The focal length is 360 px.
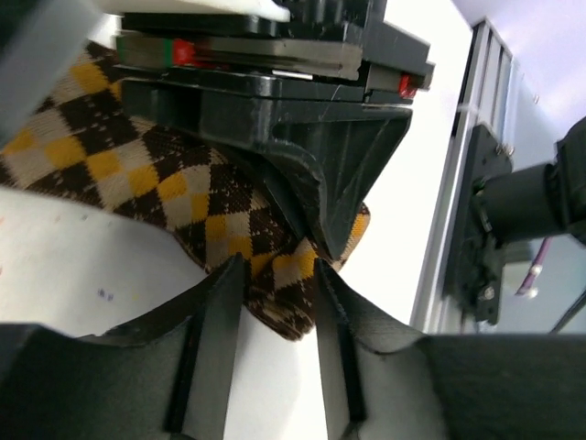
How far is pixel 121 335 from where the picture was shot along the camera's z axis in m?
0.069

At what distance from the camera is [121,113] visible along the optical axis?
15.7 cm

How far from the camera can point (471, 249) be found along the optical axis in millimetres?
299

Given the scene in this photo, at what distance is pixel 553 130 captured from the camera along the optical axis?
1.746ft

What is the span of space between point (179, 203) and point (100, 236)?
0.035m

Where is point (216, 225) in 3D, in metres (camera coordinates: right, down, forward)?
(-0.036, 0.002, 0.171)

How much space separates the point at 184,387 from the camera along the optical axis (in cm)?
7.2

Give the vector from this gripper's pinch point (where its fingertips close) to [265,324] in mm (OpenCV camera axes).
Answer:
(-7, 34, 32)

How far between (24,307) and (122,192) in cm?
5.5

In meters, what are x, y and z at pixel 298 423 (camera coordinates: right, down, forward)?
(0.003, 0.105, 0.185)

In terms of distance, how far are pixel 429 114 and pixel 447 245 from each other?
0.125 m

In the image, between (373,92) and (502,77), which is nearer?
(373,92)

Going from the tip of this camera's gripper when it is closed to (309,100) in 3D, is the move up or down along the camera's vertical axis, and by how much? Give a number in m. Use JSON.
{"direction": "up", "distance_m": 0.049}

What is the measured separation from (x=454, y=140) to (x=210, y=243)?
0.949 ft

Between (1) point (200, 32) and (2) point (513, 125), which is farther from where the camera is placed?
(2) point (513, 125)

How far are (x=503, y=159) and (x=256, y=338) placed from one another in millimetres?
338

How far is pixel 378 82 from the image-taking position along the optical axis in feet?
0.391

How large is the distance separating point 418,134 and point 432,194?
0.055m

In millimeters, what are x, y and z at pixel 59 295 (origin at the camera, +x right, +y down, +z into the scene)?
(-89, 28, 136)

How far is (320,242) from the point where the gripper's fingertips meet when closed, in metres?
0.030

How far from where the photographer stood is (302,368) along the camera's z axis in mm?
194

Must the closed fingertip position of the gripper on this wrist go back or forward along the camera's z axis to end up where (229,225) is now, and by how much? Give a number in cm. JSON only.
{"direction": "forward", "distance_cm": 2.5}

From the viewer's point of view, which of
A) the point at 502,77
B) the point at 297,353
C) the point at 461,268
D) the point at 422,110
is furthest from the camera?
the point at 502,77

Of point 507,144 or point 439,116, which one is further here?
point 507,144

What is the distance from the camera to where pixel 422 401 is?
0.118 feet

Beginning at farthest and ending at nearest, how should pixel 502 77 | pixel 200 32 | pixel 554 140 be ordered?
pixel 554 140 > pixel 502 77 > pixel 200 32

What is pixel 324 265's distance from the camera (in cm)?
13.3
